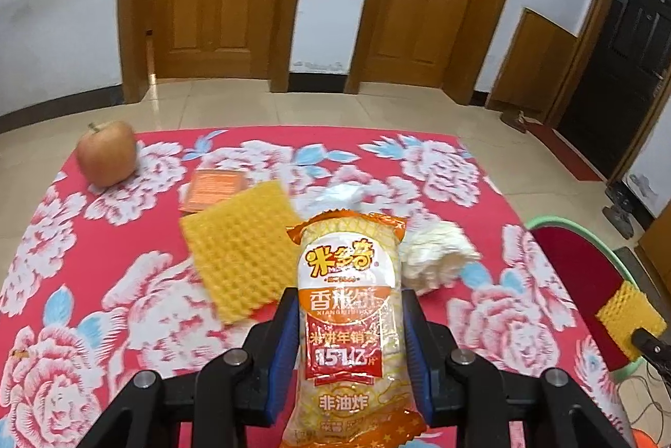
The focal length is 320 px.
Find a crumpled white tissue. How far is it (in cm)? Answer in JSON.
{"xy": [435, 254], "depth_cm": 20.0}
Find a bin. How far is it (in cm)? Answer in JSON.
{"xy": [572, 257], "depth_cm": 40.1}
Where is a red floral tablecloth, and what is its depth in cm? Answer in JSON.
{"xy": [101, 288], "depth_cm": 18.2}
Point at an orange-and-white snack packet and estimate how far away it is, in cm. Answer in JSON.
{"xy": [349, 324], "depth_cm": 10.1}
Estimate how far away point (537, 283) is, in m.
0.275
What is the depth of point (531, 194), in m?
1.472
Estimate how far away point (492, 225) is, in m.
0.325
